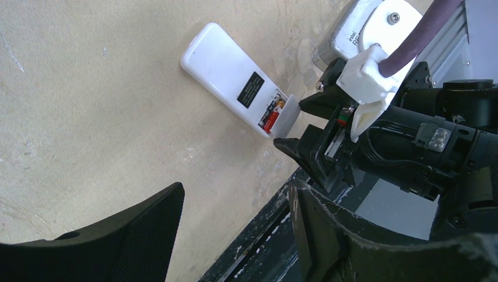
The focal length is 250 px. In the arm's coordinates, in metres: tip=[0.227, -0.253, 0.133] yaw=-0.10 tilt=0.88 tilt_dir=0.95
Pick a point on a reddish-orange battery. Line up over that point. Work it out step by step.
Reddish-orange battery: at (272, 118)
Where the gripper would land: (180, 155)
Offset right in the picture ~ 0.101 m
Offset up in the picture ~ 0.036 m
Picture right, in the arm's axes = (cos(yaw), sin(yaw)) = (cos(-0.10), sin(-0.10)) = (0.995, -0.100)
Picture up, in the arm's axes = (-sin(yaw), cos(yaw)) = (0.100, 0.995)
Move = offset right * picture right + offset up * picture up = 0.101 * (0.995, -0.100) + 0.036 * (0.100, 0.995) = (0.104, 0.026) m
Target = tip + move = (0.227, -0.253) + (0.104, 0.026) = (0.331, -0.227) m
Length of the move = sqrt(0.104**2 + 0.026**2) = 0.107 m
Lined up to begin with (within 0.02 m)? 0.107 >= 0.02, so no
